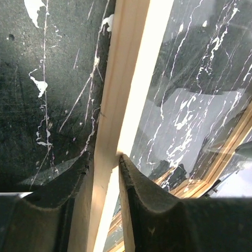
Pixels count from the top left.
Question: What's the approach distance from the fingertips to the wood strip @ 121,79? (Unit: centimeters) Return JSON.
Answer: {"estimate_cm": 1.3}

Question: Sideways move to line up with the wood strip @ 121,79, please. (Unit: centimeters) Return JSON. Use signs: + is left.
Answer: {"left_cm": -0.9}

